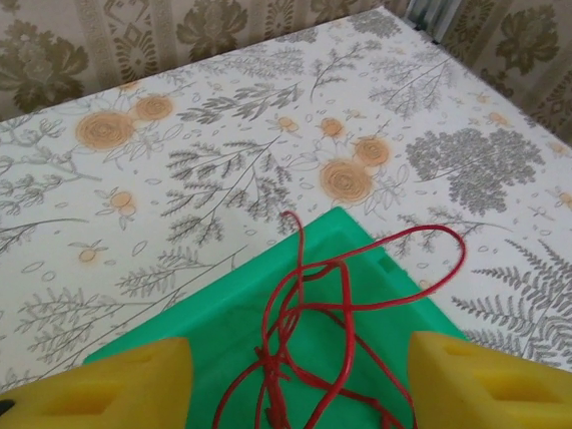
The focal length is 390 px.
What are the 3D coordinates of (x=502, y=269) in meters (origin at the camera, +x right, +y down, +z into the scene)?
(0.150, 0.038, 0.268)

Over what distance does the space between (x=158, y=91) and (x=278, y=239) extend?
16.3 centimetres

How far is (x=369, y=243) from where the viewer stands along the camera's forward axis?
17.1 centimetres

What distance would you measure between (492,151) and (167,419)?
339 mm

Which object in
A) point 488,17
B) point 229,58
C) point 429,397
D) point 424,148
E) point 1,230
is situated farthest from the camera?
point 488,17

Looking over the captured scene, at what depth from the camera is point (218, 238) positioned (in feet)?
0.822

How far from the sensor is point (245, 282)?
0.501 feet

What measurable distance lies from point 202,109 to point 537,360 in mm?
290

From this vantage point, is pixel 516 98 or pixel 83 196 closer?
pixel 83 196

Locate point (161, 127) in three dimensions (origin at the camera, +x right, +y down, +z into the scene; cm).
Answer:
(-9.4, -6.5, 29.5)

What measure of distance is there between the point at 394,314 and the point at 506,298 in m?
0.132

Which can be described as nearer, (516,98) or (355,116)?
(355,116)

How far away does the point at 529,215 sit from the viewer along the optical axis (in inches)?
11.75

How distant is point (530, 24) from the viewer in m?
0.401

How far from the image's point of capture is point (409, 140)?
12.81 inches

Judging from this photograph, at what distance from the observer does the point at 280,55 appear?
0.364 metres

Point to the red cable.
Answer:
(273,366)

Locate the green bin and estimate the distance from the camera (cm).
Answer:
[227, 291], 14.9 cm

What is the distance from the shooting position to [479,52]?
46.0cm
